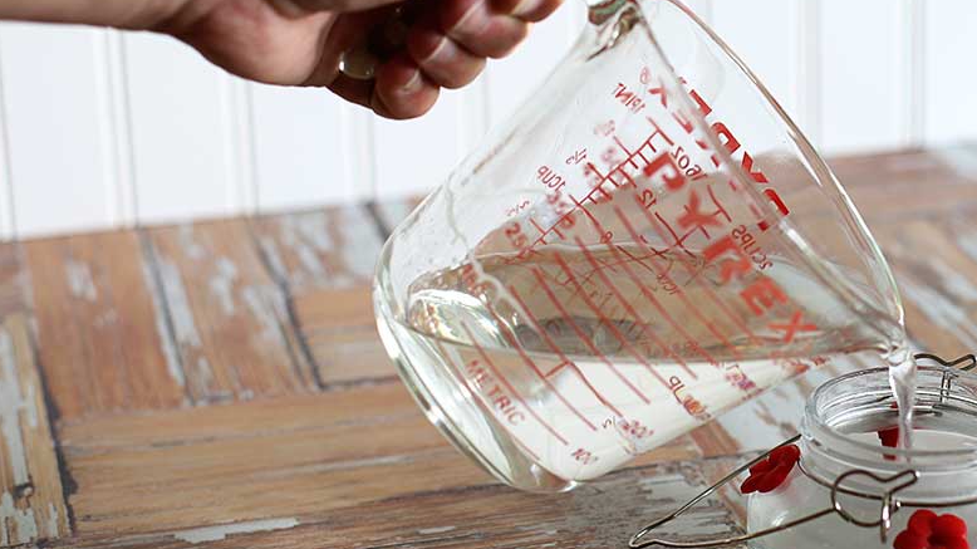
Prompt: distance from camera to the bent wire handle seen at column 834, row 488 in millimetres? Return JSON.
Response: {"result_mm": 586}

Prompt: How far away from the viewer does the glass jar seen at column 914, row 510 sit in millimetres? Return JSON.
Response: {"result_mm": 584}

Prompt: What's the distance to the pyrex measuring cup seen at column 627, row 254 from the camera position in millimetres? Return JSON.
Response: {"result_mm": 562}

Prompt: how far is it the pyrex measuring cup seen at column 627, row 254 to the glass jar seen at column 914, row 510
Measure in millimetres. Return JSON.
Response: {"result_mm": 80}

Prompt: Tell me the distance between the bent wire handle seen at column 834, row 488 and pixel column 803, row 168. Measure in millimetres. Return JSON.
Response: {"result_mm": 66}

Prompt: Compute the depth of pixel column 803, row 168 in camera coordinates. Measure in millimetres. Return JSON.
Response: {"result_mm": 572}

